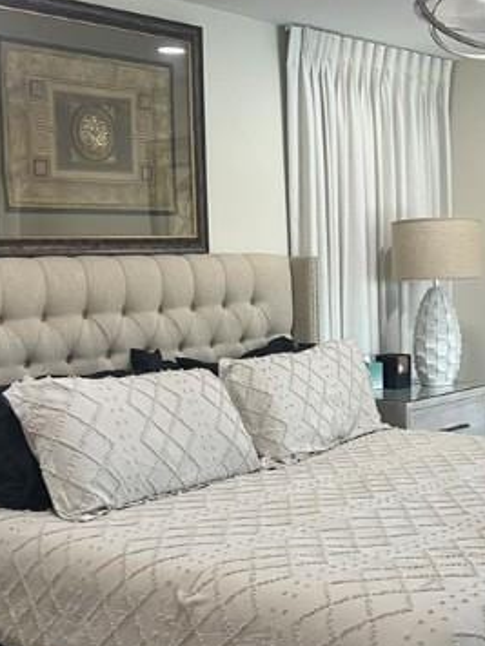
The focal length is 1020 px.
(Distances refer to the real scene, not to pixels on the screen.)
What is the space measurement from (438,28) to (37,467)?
5.36 ft

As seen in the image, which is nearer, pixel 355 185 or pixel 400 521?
pixel 400 521

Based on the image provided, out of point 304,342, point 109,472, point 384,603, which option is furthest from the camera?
point 304,342

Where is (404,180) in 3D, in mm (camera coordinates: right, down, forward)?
(822, -721, 5144)

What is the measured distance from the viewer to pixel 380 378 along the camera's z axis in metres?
4.73

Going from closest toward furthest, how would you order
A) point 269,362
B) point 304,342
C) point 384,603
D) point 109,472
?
point 384,603
point 109,472
point 269,362
point 304,342

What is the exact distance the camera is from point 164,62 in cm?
400

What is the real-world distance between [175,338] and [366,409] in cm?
77

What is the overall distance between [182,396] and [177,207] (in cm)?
110

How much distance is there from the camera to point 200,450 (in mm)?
3121

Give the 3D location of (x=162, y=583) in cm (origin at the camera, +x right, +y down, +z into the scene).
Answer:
(-18, 60, 232)

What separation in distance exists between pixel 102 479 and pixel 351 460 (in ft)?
3.13

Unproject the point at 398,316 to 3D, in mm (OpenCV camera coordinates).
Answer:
(806, -32, 5194)

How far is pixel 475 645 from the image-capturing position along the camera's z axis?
1.88m

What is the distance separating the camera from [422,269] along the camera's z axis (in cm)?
471

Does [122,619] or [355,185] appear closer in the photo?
[122,619]

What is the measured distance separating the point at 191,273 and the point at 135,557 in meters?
1.72

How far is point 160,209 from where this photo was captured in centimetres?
399

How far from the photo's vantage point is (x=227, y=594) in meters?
2.19

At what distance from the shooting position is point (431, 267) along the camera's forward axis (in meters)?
4.70

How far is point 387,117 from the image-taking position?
503 centimetres

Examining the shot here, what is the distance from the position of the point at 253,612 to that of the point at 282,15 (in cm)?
293

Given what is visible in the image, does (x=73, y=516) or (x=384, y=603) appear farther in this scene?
(x=73, y=516)
